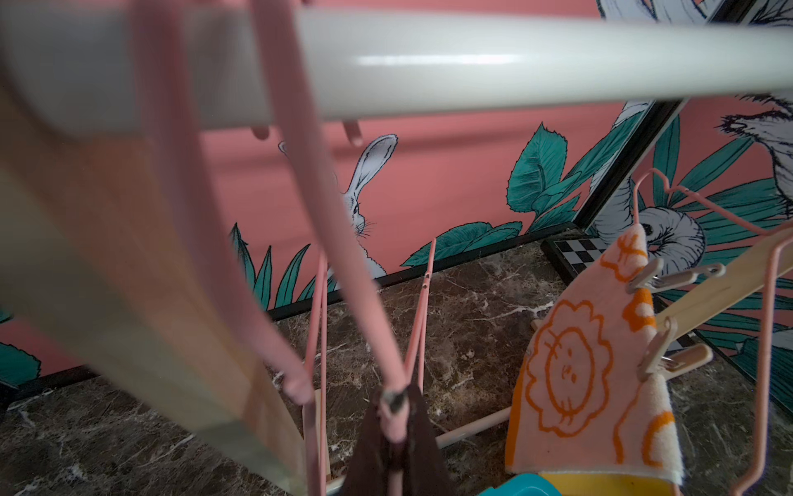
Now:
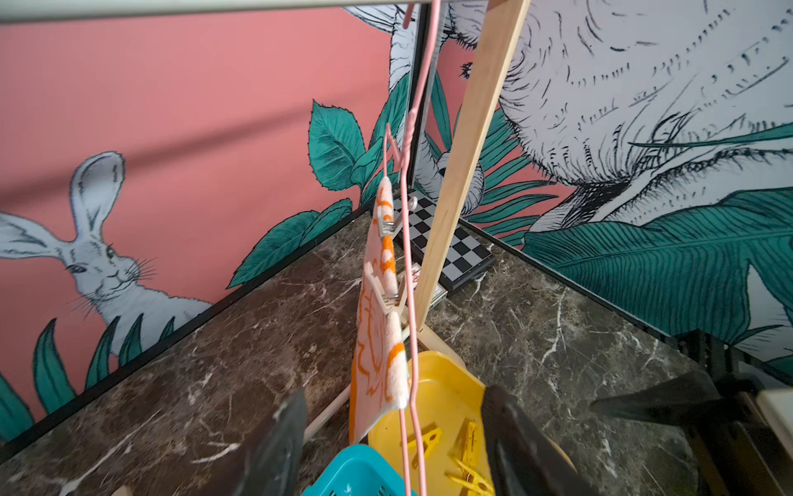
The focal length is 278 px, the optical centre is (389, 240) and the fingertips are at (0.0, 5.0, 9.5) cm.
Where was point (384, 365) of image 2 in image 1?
[634, 425]
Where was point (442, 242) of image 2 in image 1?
[699, 316]
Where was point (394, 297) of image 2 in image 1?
[661, 358]
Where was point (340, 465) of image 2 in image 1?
[520, 487]
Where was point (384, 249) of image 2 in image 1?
[641, 301]
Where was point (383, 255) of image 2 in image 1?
[638, 308]
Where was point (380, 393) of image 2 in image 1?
[615, 450]
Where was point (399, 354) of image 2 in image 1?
[670, 424]
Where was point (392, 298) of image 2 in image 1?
[660, 359]
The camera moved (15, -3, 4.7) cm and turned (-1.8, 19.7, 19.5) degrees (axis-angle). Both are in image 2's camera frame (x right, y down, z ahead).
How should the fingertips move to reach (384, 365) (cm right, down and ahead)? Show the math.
In image 1: (634, 425)
Lens distortion: small
Corrected for the turn = (634, 425) rotated by (1.8, -19.7, -19.5) degrees = (531, 318)
Parallax in x = 531 − 384 = 147 px
Pixels from centre = 531 − 389 = 142 px
Depth = (focal length × move right − pixels from centre × move ahead) / parallax = (278 × 15 − 142 × 4.7) / 147 = (4170 − 667.4) / 147 = 3502.6 / 147 = 23.8 cm
Right of the camera ≈ -0.5 cm
Down from the camera ≈ 10.0 cm
Offset = (right, down, depth) − fingertips = (-0.5, 10.0, 23.8) − (0.0, 5.0, 9.5) = (-0.5, 5.0, 14.3) cm
Between the fingers? no
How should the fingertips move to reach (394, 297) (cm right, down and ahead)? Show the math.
In image 1: (661, 358)
Lens distortion: small
Corrected for the turn = (661, 358) rotated by (1.8, -19.7, -19.5) degrees = (532, 262)
Parallax in x = 532 − 394 = 138 px
Pixels from centre = 532 − 389 = 143 px
Depth = (focal length × move right − pixels from centre × move ahead) / parallax = (278 × 15 − 143 × 4.7) / 138 = (4170 − 672.1) / 138 = 3497.9 / 138 = 25.3 cm
Right of the camera ≈ 0.5 cm
Down from the camera ≈ 4.9 cm
Offset = (right, down, depth) − fingertips = (0.5, 4.9, 25.3) − (0.0, 5.0, 9.5) = (0.5, -0.1, 15.8) cm
Between the fingers? no
